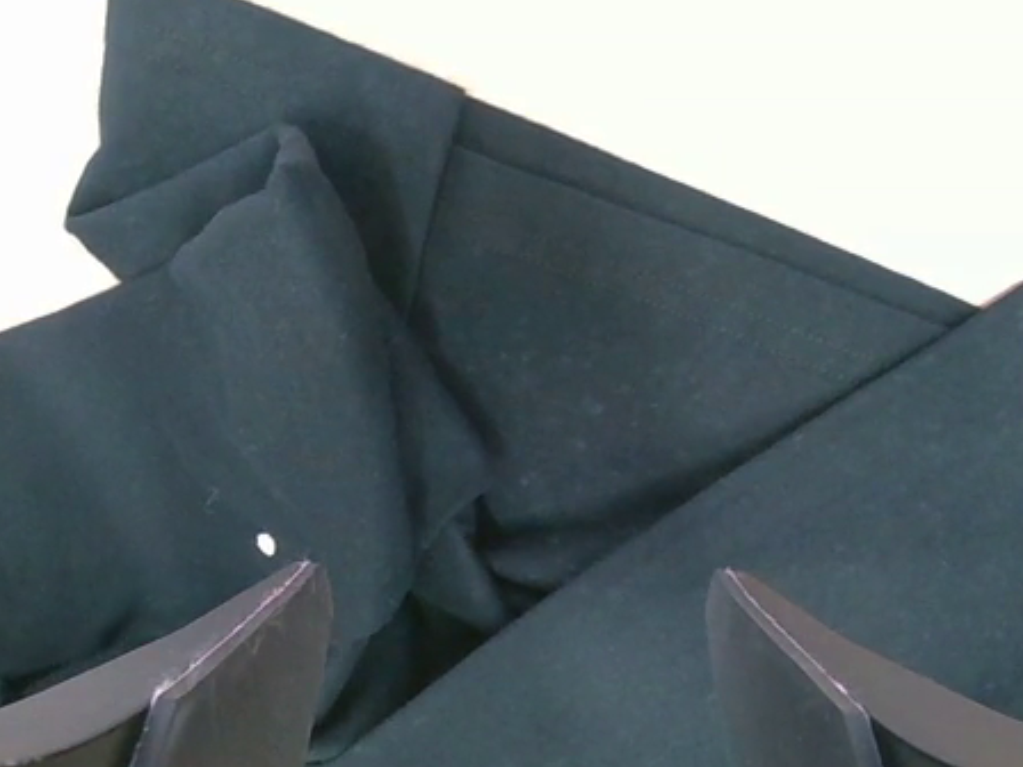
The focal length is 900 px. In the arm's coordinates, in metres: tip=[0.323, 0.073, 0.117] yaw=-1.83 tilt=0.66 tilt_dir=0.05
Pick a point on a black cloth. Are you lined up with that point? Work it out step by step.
Black cloth: pixel (503, 373)
Going straight down, the gripper lands at: (604, 456)
Gap right in the image ≈ -0.027 m
Gap up in the image ≈ 0.022 m
Image right, in the arm's axes = (cos(yaw), sin(yaw)) = (cos(-1.83), sin(-1.83)) = (-0.256, -0.967)
Image up, in the arm's axes = (-sin(yaw), cos(yaw)) = (0.967, -0.256)
Move = gap right * image right + gap up * image up = -0.027 * (-0.256, -0.967) + 0.022 * (0.967, -0.256) = (0.028, 0.020) m
New position = tip + move = (0.323, 0.073) + (0.028, 0.020) = (0.351, 0.093) m
Distance to move = sqrt(0.028^2 + 0.020^2) = 0.034 m
Lined up (within 0.02 m)? 0.034 >= 0.02, so no
